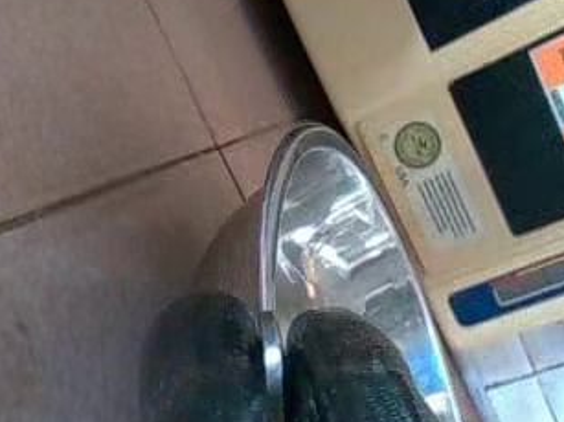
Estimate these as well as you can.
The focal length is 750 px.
depth to the surface at (360, 235) (cm)	22.2
depth at the surface at (386, 39) (cm)	31.6
camera-nearest of the surface at (57, 355) and the surface at (30, 22)	surface at (57, 355)
estimated 3D distance, the surface at (386, 39) to the surface at (30, 22) (cm)	17.7
greater camera distance (the surface at (509, 76), the surface at (96, 329))	surface at (509, 76)
the surface at (85, 213) camera distance (cm)	16.2
Euclidean the surface at (96, 329)–the surface at (85, 213) (cm)	2.8
